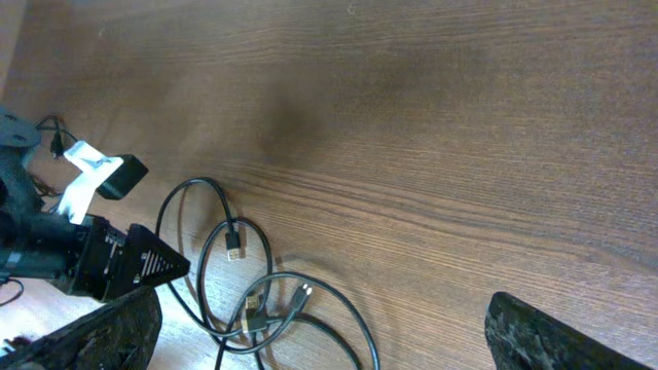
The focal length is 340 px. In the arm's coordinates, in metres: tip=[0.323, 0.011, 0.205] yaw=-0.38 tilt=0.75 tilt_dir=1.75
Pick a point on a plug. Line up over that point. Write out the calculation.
Plug: at (254, 320)
Spot straight below the gripper: (439, 270)
Gap right in the image ≈ -0.187 m
Gap up in the image ≈ -0.057 m
Image right, in the arm's axes = (cos(yaw), sin(yaw)) = (cos(-0.38), sin(-0.38)) = (0.929, -0.371)
Image up, in the arm's axes = (-sin(yaw), cos(yaw)) = (0.371, 0.929)
Move = gap right × image right + gap up × image up = -0.187 × (0.929, -0.371) + (-0.057) × (0.371, 0.929) = (-0.195, 0.016) m
New position = tip + move = (0.323, 0.011) + (-0.195, 0.016) = (0.128, 0.027) m
Distance to move = √((-0.195)² + 0.016²) = 0.196 m
Lined up already (within 0.02 m)? 0.196 ≥ 0.02, so no
